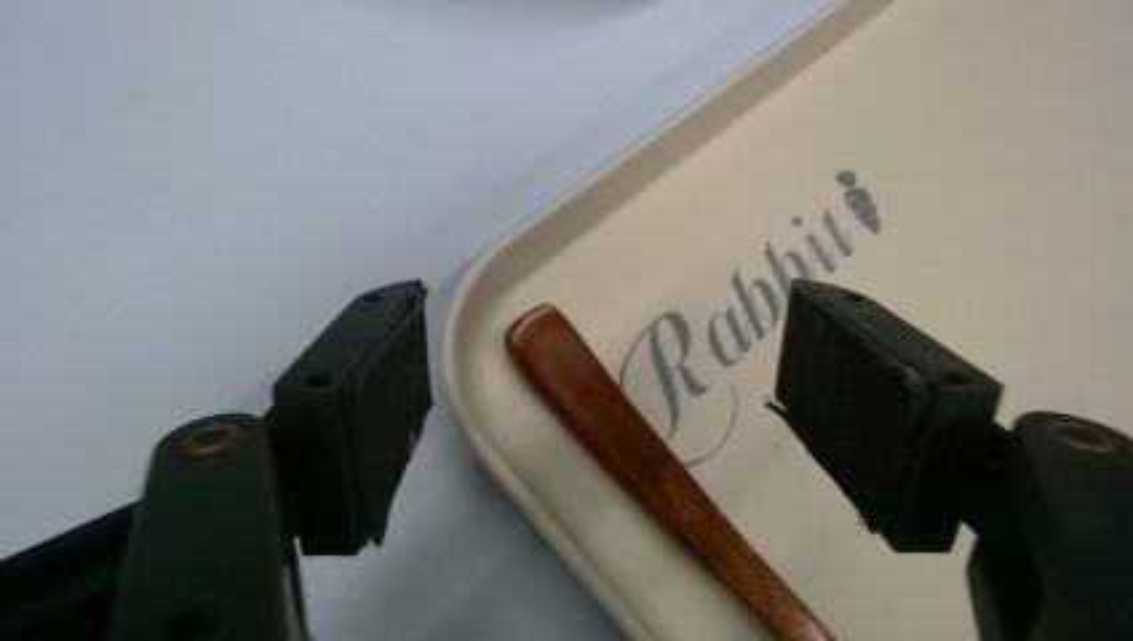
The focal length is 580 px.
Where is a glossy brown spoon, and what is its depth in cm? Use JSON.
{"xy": [551, 356], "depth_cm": 13.1}
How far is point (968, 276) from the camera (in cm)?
15.8
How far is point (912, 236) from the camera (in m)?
0.160
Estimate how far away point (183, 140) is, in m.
0.144
